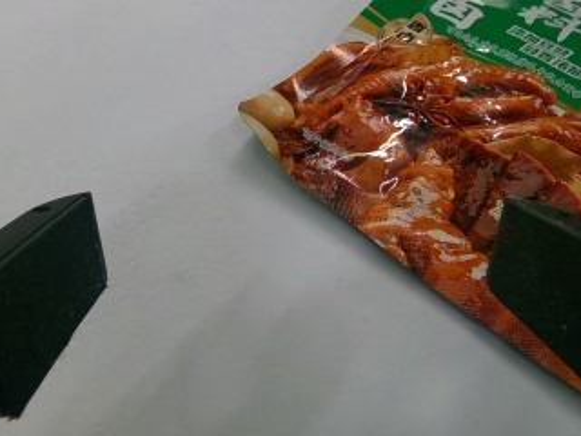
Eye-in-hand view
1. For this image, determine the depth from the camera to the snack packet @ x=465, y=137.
15.6 cm.
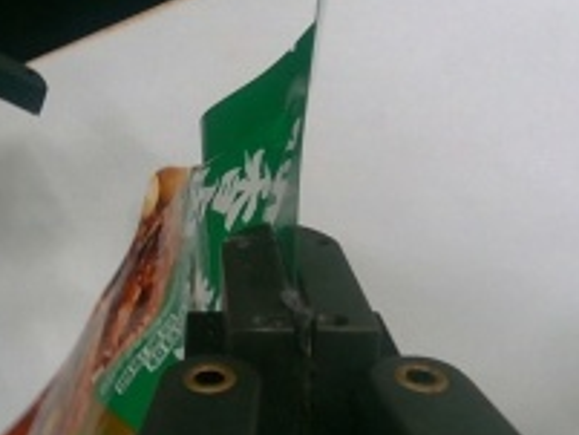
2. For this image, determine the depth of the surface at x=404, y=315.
28.0 cm.
